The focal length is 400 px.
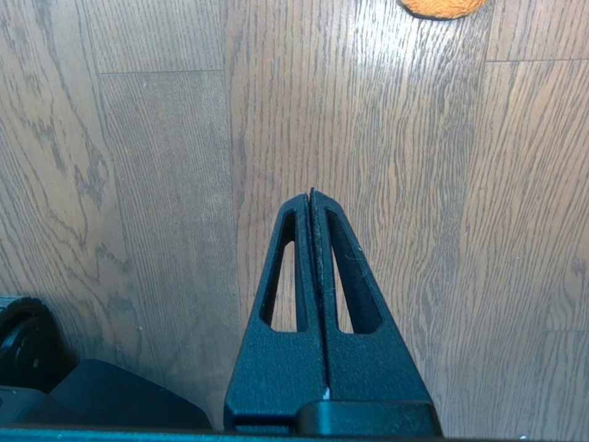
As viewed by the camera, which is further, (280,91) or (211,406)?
(211,406)

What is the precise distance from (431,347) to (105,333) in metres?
0.426

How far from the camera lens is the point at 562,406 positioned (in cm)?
55.8

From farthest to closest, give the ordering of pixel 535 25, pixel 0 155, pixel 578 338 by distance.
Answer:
pixel 578 338 → pixel 0 155 → pixel 535 25

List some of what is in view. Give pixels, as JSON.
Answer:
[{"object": "cloth", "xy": [443, 7]}]

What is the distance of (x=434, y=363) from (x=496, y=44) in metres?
0.386

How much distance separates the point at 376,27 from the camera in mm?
378

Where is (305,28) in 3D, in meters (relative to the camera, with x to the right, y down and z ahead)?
(0.010, -0.184, 0.377)

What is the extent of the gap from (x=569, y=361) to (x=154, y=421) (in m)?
0.528

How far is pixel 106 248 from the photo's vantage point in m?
0.459

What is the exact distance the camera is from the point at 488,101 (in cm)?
40.4

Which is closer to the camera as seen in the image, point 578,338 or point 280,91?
point 280,91

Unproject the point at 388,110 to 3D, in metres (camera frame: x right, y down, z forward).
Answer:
(0.094, -0.112, 0.406)

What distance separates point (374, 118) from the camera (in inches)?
16.08

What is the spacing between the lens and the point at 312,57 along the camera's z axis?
38.7 centimetres

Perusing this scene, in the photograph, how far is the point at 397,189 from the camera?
0.436m

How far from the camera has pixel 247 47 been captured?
1.256 ft

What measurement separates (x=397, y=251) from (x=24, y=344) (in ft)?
1.410
